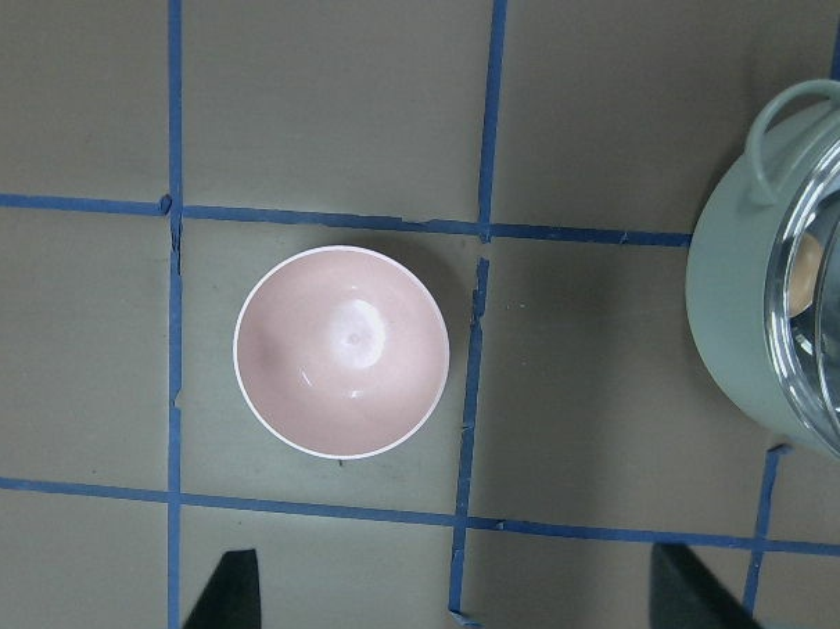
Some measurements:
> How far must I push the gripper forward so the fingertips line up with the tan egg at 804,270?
around 8in
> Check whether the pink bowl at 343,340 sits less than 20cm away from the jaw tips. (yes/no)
no
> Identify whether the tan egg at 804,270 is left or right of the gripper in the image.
right
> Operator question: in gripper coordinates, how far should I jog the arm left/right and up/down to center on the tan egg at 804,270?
right 9in and up 3in
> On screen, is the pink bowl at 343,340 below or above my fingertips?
above
